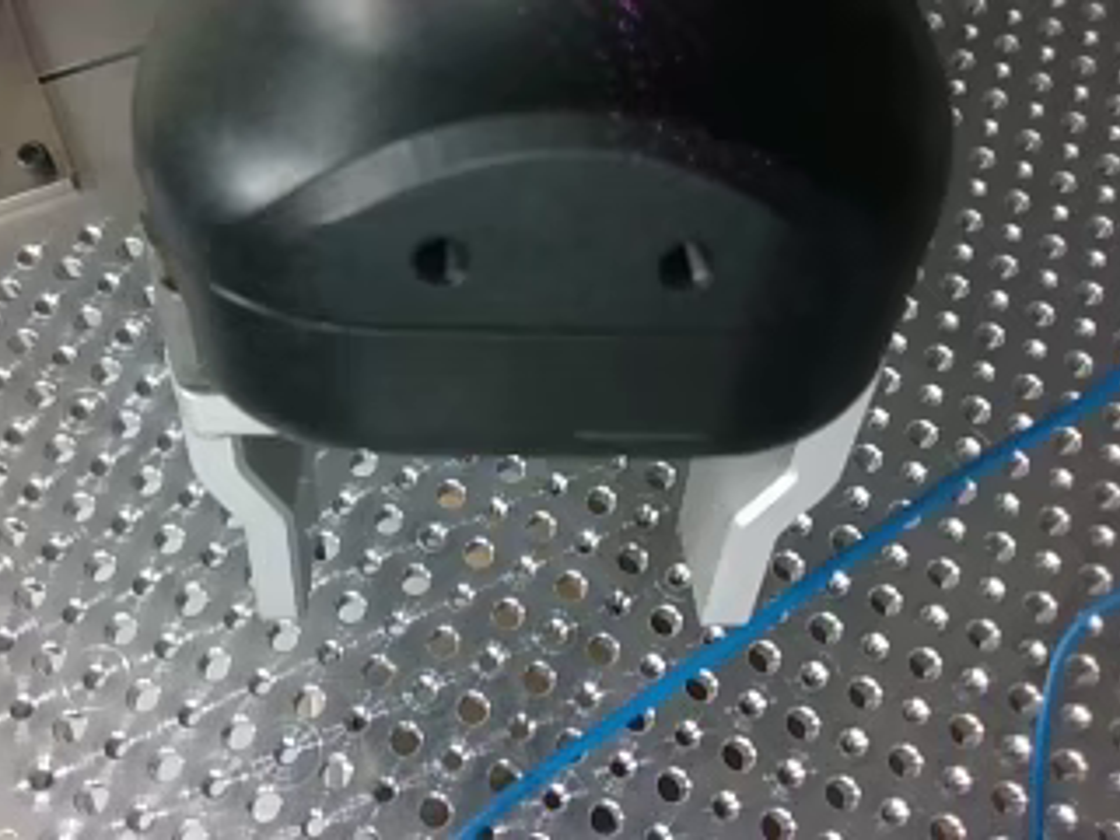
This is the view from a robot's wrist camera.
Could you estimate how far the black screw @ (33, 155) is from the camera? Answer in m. Approx. 0.345 meters
